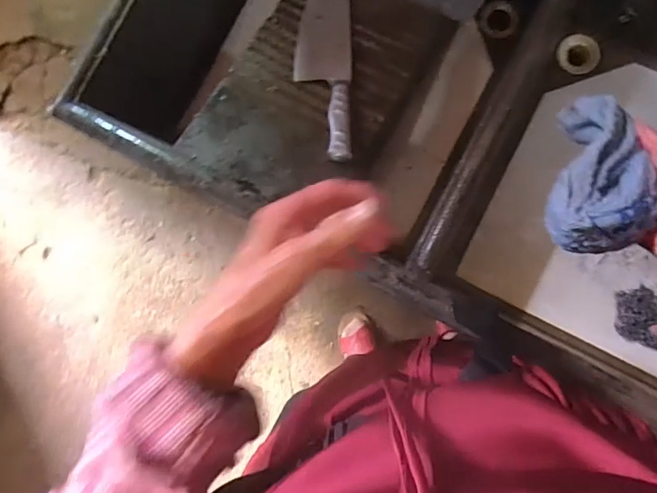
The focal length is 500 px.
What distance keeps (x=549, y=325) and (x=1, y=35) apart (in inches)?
58.18

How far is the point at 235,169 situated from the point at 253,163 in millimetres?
23

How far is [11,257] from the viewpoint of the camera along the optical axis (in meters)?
1.365

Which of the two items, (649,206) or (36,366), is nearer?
(649,206)

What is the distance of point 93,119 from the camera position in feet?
1.998

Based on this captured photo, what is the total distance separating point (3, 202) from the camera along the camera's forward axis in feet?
4.524

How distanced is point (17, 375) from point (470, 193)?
1.275m

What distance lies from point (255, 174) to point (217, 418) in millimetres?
350

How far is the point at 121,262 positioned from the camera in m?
1.345

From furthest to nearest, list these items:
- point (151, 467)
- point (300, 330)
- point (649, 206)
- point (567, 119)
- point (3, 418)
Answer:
point (3, 418) > point (300, 330) > point (567, 119) > point (649, 206) > point (151, 467)

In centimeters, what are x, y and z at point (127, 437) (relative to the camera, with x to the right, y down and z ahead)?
(-10.6, 10.2, 28.4)

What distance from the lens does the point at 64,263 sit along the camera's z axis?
1.354 m

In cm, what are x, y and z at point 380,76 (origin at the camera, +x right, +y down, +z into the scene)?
(6.6, -21.1, 61.1)

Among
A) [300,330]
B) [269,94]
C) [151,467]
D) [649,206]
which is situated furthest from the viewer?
[300,330]

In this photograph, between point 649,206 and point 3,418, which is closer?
point 649,206

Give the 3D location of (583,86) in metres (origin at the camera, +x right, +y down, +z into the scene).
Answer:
(0.375, -0.236, 0.695)

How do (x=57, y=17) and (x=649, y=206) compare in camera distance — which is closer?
(x=649, y=206)

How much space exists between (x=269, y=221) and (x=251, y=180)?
0.265 meters

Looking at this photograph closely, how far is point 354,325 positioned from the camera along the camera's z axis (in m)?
1.210

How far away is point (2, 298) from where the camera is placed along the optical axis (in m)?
1.361

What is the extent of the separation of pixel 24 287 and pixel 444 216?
1.215m

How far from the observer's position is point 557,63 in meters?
0.680

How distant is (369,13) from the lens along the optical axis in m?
0.625
